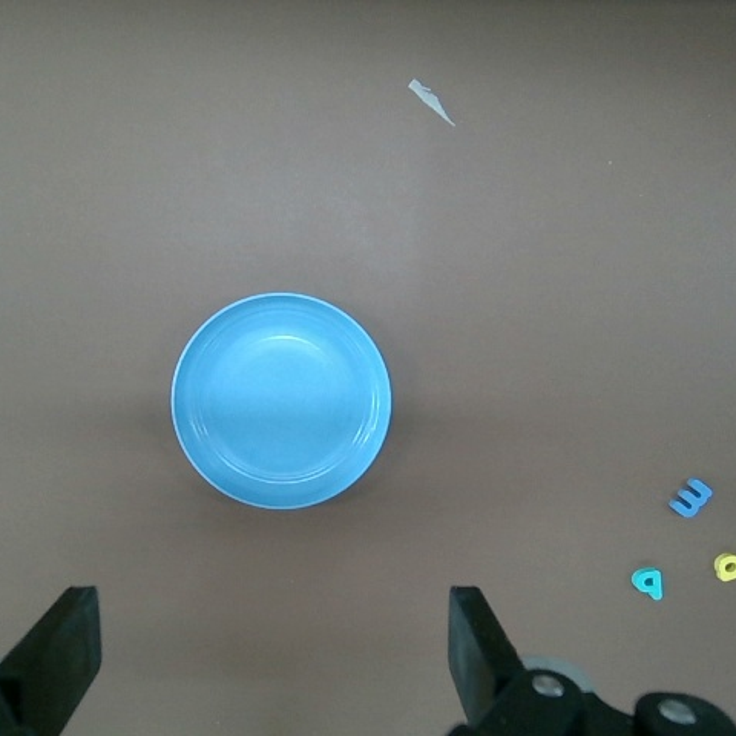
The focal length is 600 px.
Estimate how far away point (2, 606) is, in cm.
57.4
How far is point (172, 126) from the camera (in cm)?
52.4
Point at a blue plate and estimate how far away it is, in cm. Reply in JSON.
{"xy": [281, 402], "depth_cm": 54.9}
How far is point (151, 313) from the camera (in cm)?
54.4
